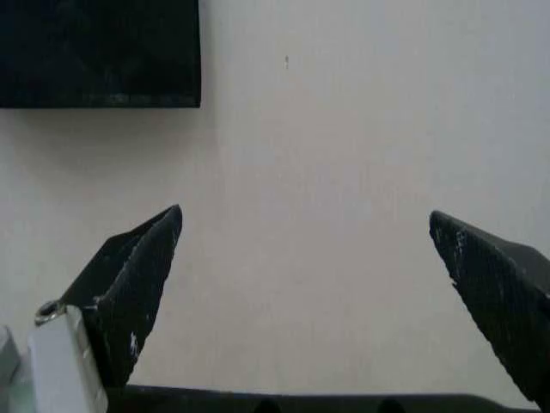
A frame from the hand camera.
What's the distance between pixel (384, 175) and pixel (151, 167)?
A. 111.6 centimetres
B. 14.3 centimetres
C. 28.4 centimetres
D. 56.3 centimetres
Answer: C
Is it pixel (159, 250) or pixel (384, 175) that's closer to the camera?
A. pixel (384, 175)
B. pixel (159, 250)
Answer: B
Pixel (151, 167) is how far from the camera?
A. 34.7 centimetres
B. 121.6 centimetres
C. 65.0 centimetres
D. 227.6 centimetres
Answer: A
How far off is pixel (81, 232) from whoever took this picture?
A. 10.3 centimetres
B. 5.3 centimetres
C. 19.9 centimetres
D. 38.5 centimetres
Answer: D
Tell me which of pixel (402, 78) and pixel (328, 353) sits nearer to the lens.
A. pixel (328, 353)
B. pixel (402, 78)
Answer: B
How far off is pixel (369, 126) from whoever took this picture?
A. 31.4 centimetres
B. 70.2 centimetres
C. 46.9 centimetres
D. 21.0 centimetres
Answer: A
I need the actual distance from pixel (81, 232) to pixel (402, 78), not the on-screen one.
A. 74.2 centimetres
B. 43.5 centimetres
Answer: B
